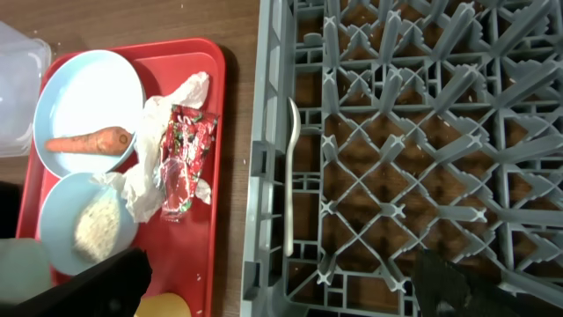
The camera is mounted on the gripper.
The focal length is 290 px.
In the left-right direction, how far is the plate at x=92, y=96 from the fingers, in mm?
I need to move sideways to line up with the plate at x=92, y=96, and the move is 270 millimetres to the left.
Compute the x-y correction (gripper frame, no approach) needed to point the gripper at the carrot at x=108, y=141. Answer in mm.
The alignment correction needed for the carrot at x=108, y=141 in the gripper frame is 209 millimetres to the left and 54 millimetres down.
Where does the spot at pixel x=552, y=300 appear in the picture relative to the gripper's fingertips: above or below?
The spot at pixel x=552, y=300 appears below the gripper's fingertips in the picture.
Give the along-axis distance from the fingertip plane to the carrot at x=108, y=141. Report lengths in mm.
Counting only the direction the gripper points, the carrot at x=108, y=141 is ahead of the jaw tips by 249 millimetres.
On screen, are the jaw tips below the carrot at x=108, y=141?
Yes.
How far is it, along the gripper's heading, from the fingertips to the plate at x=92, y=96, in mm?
Ignoring sideways offset, the plate at x=92, y=96 is ahead of the fingertips along the gripper's pointing direction by 334 millimetres.
